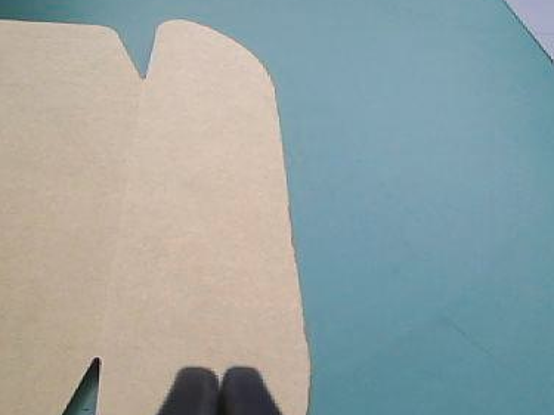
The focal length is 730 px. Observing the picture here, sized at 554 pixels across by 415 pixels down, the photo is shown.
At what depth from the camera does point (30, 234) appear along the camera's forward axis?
1.312 feet

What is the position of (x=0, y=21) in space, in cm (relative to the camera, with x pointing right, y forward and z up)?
(-23.1, 59.9, 15.6)

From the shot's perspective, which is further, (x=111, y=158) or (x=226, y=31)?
(x=226, y=31)

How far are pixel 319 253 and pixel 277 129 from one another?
129mm

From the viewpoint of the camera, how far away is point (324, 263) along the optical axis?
0.412m

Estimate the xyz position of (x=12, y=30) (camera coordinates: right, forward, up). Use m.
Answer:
(-0.217, 0.590, 0.146)

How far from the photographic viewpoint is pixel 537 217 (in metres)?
0.468

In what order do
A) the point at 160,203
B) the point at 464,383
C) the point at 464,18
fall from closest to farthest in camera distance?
the point at 464,383 → the point at 160,203 → the point at 464,18

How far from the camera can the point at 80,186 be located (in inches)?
17.35

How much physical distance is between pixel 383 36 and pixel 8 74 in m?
0.319

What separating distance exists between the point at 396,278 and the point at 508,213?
0.339 ft

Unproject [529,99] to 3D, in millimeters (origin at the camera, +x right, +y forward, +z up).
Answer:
(192, 587, 82)

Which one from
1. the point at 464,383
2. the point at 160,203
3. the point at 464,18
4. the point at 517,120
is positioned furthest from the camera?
the point at 464,18

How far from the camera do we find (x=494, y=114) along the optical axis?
1.847 feet

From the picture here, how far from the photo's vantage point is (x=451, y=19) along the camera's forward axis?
695 millimetres

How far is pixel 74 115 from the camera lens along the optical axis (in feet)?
1.645

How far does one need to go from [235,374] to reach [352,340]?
0.265 metres

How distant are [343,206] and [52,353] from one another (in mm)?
202

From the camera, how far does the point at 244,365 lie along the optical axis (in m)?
0.347

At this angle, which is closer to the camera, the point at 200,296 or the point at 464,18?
the point at 200,296

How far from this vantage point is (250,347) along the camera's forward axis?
0.356m

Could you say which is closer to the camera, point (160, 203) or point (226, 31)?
point (160, 203)

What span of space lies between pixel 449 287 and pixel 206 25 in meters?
0.341
